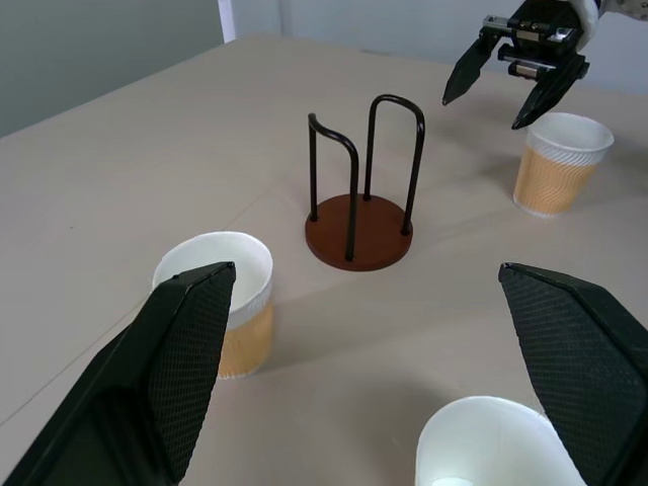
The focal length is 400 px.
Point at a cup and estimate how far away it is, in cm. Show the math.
Pixel: (541, 176)
Edges: (527, 143), (585, 183)
Apparent size = sqrt((585 - 527)**2 + (183 - 143)**2) = 70 px
Real size ~ 6.6 cm
Depth = focal length * real size / apparent size = 400 * 6.6 / 70 = 37.7 cm
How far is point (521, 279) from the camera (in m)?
0.094
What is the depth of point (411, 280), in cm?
34.7
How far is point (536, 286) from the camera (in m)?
0.088
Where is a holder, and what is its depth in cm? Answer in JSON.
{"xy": [349, 220], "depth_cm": 32.8}
